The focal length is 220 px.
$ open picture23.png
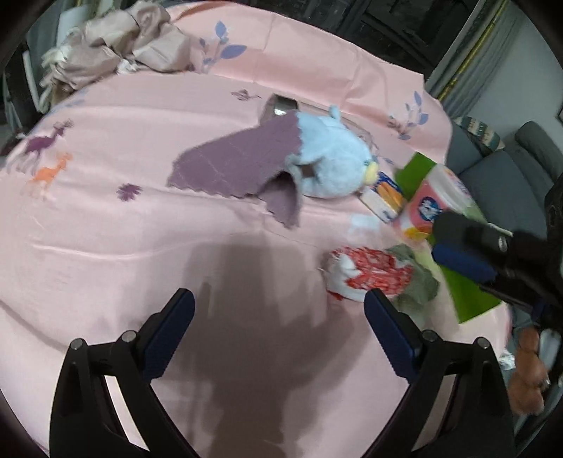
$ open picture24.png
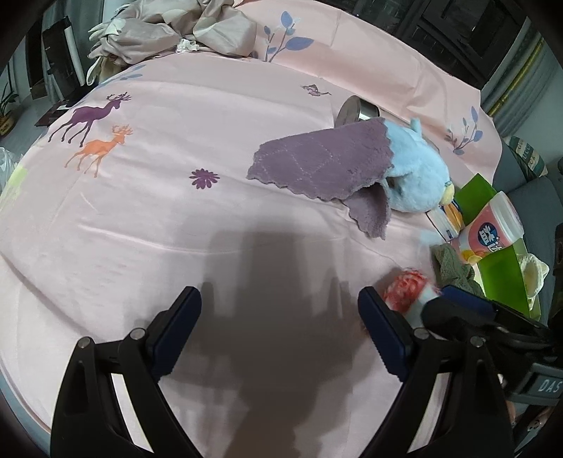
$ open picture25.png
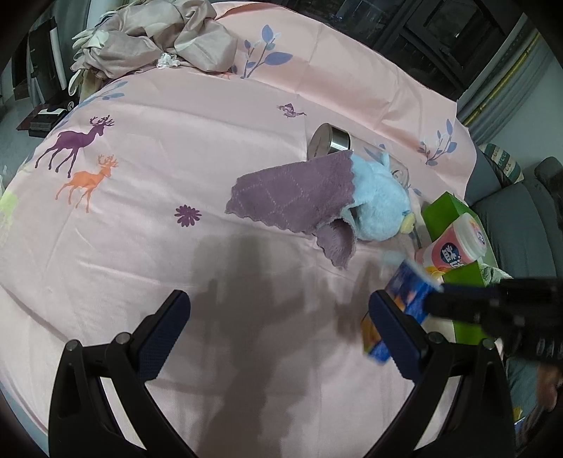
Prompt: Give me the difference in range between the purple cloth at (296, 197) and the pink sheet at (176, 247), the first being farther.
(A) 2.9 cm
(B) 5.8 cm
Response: (B) 5.8 cm

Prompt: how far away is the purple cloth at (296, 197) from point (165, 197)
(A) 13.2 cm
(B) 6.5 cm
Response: (A) 13.2 cm

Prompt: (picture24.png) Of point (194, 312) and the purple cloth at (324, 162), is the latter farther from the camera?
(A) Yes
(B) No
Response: (A) Yes

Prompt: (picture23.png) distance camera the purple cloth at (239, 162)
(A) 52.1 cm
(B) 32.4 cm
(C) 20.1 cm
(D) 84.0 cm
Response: (C) 20.1 cm

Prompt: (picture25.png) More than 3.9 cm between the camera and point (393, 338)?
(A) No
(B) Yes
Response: (B) Yes

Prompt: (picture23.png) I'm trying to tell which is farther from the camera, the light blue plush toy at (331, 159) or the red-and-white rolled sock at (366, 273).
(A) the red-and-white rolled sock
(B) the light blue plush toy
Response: (B) the light blue plush toy

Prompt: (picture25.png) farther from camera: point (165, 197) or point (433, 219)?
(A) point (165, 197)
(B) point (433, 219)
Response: (B) point (433, 219)

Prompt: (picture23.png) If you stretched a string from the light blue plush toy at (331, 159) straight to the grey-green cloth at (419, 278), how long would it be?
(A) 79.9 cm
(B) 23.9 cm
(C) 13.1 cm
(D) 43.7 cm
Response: (C) 13.1 cm

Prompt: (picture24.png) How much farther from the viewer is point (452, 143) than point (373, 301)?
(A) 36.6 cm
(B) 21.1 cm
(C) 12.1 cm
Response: (A) 36.6 cm

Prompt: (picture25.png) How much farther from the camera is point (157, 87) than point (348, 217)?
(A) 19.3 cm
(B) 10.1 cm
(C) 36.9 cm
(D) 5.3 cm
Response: (D) 5.3 cm

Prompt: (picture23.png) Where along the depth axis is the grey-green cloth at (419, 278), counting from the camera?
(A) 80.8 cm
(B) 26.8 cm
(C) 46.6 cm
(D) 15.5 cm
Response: (D) 15.5 cm

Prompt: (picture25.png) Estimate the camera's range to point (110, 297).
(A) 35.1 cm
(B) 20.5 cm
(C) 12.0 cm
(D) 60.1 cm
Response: (C) 12.0 cm

